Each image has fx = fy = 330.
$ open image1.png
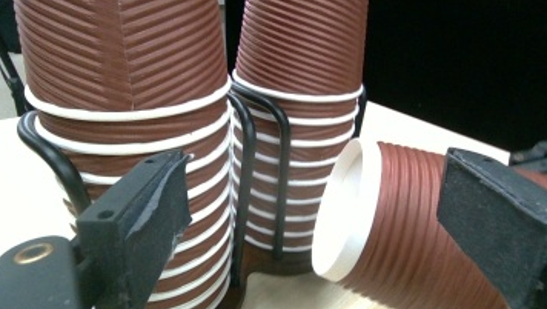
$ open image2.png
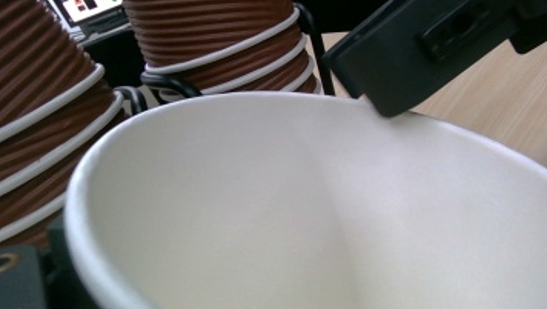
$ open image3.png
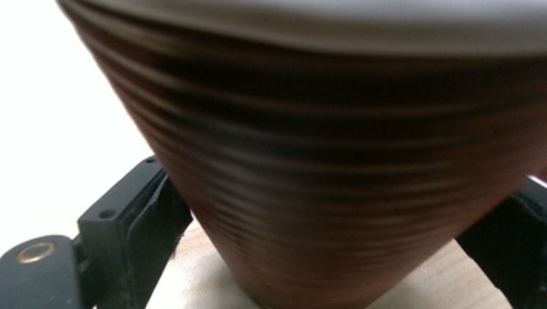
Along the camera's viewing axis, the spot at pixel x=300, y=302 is eight centimetres out.
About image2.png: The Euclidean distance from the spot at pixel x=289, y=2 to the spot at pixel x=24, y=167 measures thirteen centimetres.
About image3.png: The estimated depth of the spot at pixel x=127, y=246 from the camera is seven centimetres.
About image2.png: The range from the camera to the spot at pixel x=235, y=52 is fifteen centimetres.
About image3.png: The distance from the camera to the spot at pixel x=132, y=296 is seven centimetres.
